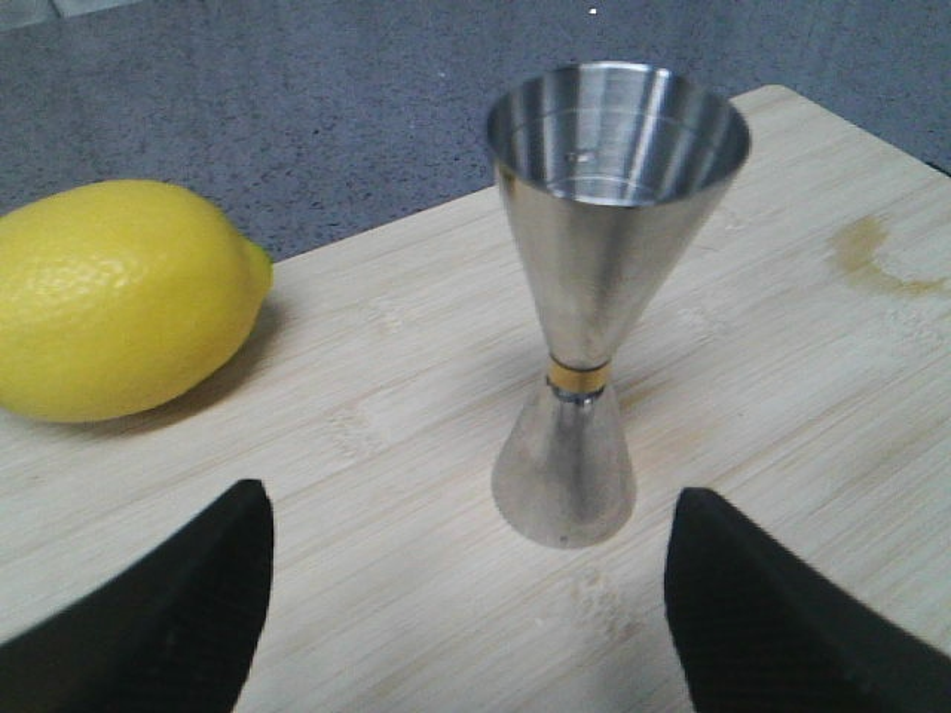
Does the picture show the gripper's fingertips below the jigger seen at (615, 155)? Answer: Yes
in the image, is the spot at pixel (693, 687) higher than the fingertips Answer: No
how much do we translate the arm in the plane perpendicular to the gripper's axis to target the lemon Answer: Left: 8.9 centimetres / up: 1.3 centimetres
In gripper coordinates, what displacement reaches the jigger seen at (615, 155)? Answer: Right: 2.9 centimetres / up: 5.2 centimetres / forward: 5.2 centimetres
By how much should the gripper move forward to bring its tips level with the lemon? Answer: Roughly 9.0 centimetres
